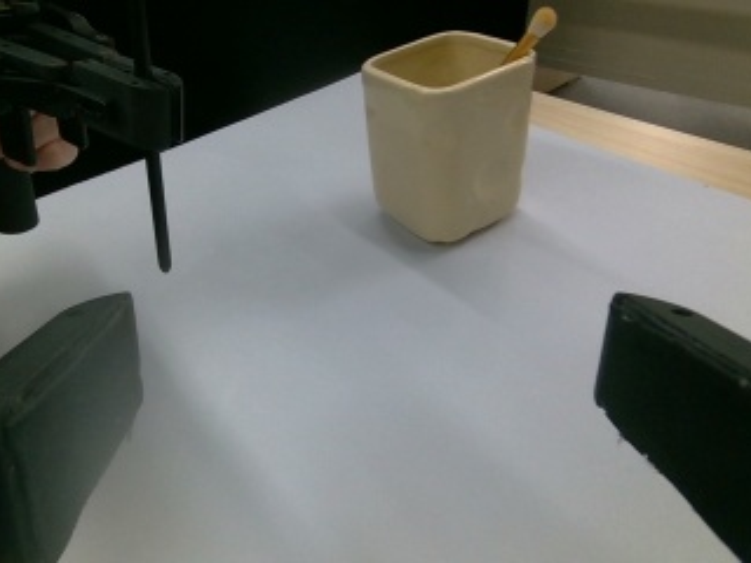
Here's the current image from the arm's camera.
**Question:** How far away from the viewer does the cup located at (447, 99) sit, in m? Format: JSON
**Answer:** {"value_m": 0.271}

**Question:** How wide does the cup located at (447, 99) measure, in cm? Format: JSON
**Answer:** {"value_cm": 9.7}

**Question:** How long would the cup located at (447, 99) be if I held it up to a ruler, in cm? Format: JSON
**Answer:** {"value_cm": 13.7}

